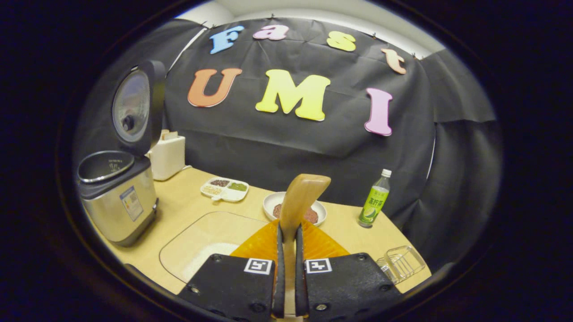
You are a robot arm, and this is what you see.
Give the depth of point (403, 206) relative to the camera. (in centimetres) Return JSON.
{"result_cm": 63.6}

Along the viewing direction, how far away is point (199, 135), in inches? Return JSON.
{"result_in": 24.7}

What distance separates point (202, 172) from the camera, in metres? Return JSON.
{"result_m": 0.577}

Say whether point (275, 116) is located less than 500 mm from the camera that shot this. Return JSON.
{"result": false}

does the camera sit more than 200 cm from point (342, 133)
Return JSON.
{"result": false}

